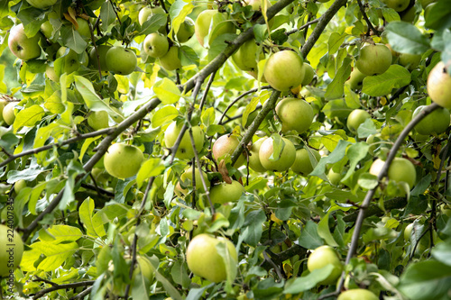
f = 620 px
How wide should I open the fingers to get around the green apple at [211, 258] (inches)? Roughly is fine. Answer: 3 in
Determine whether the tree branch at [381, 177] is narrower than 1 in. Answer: yes
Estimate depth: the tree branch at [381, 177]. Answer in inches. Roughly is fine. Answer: 30 in
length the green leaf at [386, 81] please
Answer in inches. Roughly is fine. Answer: 3 in
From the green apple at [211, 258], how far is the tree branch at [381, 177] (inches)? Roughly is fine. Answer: 9 in
